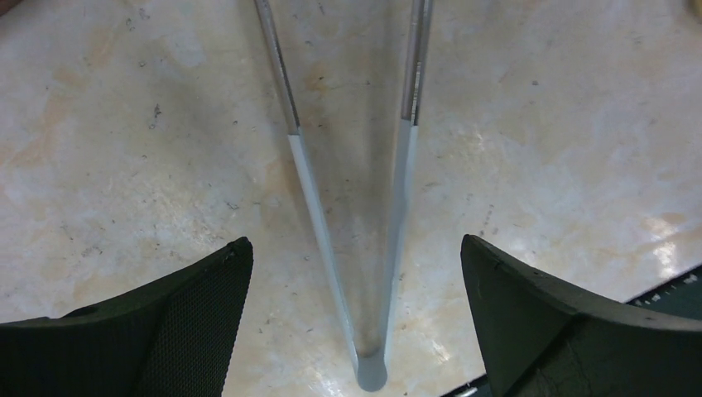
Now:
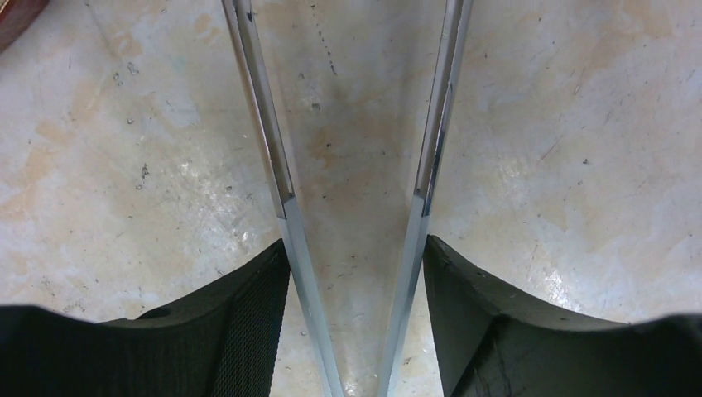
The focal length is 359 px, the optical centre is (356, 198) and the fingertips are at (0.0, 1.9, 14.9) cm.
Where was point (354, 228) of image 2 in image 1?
[346, 153]
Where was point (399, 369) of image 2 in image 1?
[396, 286]
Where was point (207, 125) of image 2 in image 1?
[213, 64]
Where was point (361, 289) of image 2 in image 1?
[356, 211]
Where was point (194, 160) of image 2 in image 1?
[202, 98]
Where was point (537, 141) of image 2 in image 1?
[495, 67]
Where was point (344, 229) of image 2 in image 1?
[338, 155]
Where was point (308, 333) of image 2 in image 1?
[312, 258]
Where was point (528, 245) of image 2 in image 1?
[495, 160]
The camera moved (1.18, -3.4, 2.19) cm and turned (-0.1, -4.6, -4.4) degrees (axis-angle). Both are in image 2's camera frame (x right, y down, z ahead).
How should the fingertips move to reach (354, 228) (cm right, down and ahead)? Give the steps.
Match in image 1: (346, 153)
Lens distortion: small
With the camera's turn undone = (346, 153) rotated by (0.1, 4.6, 4.4) degrees = (378, 153)
Parallax in y = 153 - 228 = -75 px
Pixels from centre = 153 - 198 = -45 px
Depth = (focal length × move down - pixels from centre × move ahead) / parallax = (359 × (-3.4) - (-45) × 2.19) / (-75) = (-1220.6 - (-98.55)) / (-75) = -1122.05 / (-75) = 15.0 cm
Right of the camera = (x - centre x) × depth / focal length = (354 - 356) × 15.0 / 359 = -0.1 cm
Down from the camera = (y - centre y) × depth / focal length = (228 - 198) × 15.0 / 359 = 1.3 cm
Offset = (right, down, depth) - fingertips = (-0.1, 1.3, 15.0) - (0.0, 1.9, 14.9) = (-0.1, -0.6, 0.1) cm
Between the fingers? maybe
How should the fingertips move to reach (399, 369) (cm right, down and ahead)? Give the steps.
Match in image 1: (396, 286)
Lens distortion: small
With the camera's turn undone = (396, 286) rotated by (0.1, 4.6, 4.4) degrees = (418, 290)
Parallax in y = 290 - 369 = -79 px
Pixels from centre = 290 - 198 = 92 px
Depth = (focal length × move down - pixels from centre × move ahead) / parallax = (359 × (-3.4) - 92 × 2.19) / (-79) = (-1220.6 - 201.48) / (-79) = -1422.08 / (-79) = 18.0 cm
Right of the camera = (x - centre x) × depth / focal length = (399 - 356) × 18.0 / 359 = 2.2 cm
Down from the camera = (y - centre y) × depth / focal length = (369 - 198) × 18.0 / 359 = 8.6 cm
Offset = (right, down, depth) - fingertips = (2.2, 8.6, 18.0) - (0.0, 1.9, 14.9) = (2.2, 6.7, 3.1) cm
Between the fingers? no
